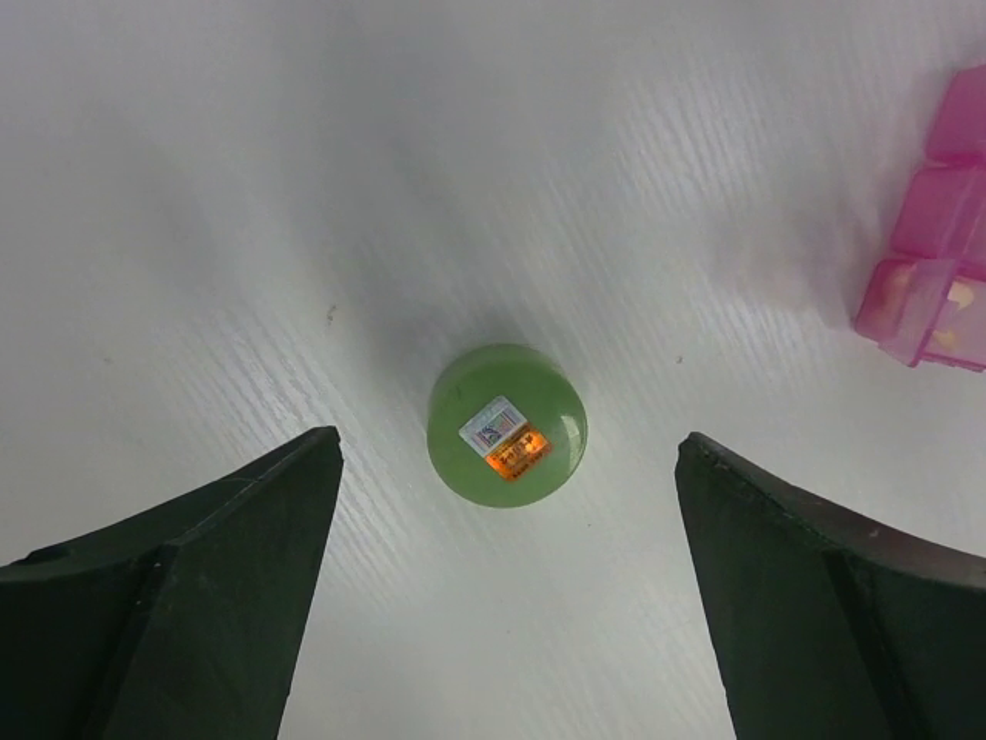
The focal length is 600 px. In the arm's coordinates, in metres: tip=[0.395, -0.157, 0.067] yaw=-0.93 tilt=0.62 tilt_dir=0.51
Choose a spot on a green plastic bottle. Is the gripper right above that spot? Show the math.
Green plastic bottle: at (509, 430)
Going straight down, the gripper lands at: (496, 411)
Gap right in the image ≈ 0.003 m
Gap up in the image ≈ -0.006 m
Image right, in the arm's axes = (cos(yaw), sin(yaw)) = (cos(-0.93), sin(-0.93)) = (0.598, -0.802)
Image up, in the arm's axes = (-sin(yaw), cos(yaw)) = (0.802, 0.598)
Move = gap right * image right + gap up * image up = 0.003 * (0.598, -0.802) + (-0.006) * (0.802, 0.598) = (-0.003, -0.006) m
New position = tip + move = (0.395, -0.157) + (-0.003, -0.006) = (0.392, -0.163) m
Length of the move = sqrt((-0.003)^2 + (-0.006)^2) = 0.007 m
Lined up (within 0.02 m)? 0.007 < 0.02, so yes
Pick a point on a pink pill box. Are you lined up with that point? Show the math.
Pink pill box: at (922, 312)
Going straight down, the gripper lands at: (496, 411)
Gap right in the image ≈ 0.124 m
Gap up in the image ≈ 0.029 m
Image right, in the arm's axes = (cos(yaw), sin(yaw)) = (cos(-0.93), sin(-0.93)) = (0.598, -0.802)
Image up, in the arm's axes = (-sin(yaw), cos(yaw)) = (0.802, 0.598)
Move = gap right * image right + gap up * image up = 0.124 * (0.598, -0.802) + 0.029 * (0.802, 0.598) = (0.097, -0.082) m
New position = tip + move = (0.395, -0.157) + (0.097, -0.082) = (0.492, -0.239) m
Length of the move = sqrt(0.097^2 + (-0.082)^2) = 0.127 m
Lined up (within 0.02 m)? 0.127 >= 0.02, so no
